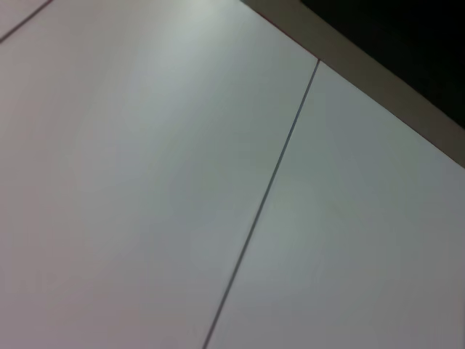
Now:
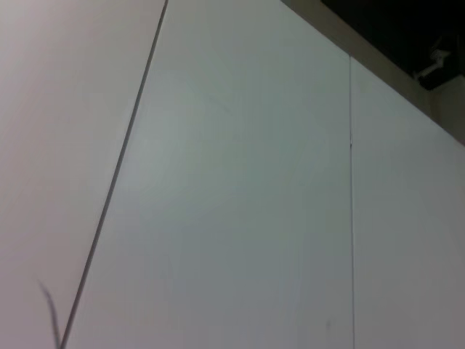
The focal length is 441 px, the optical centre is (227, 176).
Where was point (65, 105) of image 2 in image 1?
[207, 196]
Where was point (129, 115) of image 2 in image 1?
[255, 209]
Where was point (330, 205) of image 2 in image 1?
[438, 320]
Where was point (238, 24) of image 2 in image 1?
[358, 137]
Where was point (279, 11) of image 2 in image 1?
[397, 128]
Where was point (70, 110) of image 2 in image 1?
[210, 200]
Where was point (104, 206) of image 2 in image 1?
[226, 285]
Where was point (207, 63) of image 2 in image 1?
[326, 170]
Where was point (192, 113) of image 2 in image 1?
[308, 212]
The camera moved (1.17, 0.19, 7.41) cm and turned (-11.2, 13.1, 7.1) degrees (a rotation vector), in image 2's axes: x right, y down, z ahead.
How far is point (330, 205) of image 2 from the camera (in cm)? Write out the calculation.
In image 1: (438, 320)
Lens distortion: small
Corrected for the turn = (438, 320) rotated by (11.2, -13.1, -7.1) degrees = (328, 204)
Parallax in x = 328 - 330 = -2 px, too small to triangulate
Depth by eye: about 67.4 cm
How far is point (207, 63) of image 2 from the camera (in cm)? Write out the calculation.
In image 1: (326, 170)
Lens distortion: small
Corrected for the turn = (326, 170) rotated by (11.2, -13.1, -7.1) degrees = (218, 77)
Parallax in y = 77 - 63 = 14 px
Pixels from centre = 77 - 176 = -99 px
Depth = (focal length * move down - pixels from centre * move ahead) / parallax = (441 * 0.19 - (-99) * 7.41) / 14 = (83.79 - (-733.59)) / 14 = 817.38 / 14 = 58.4 cm
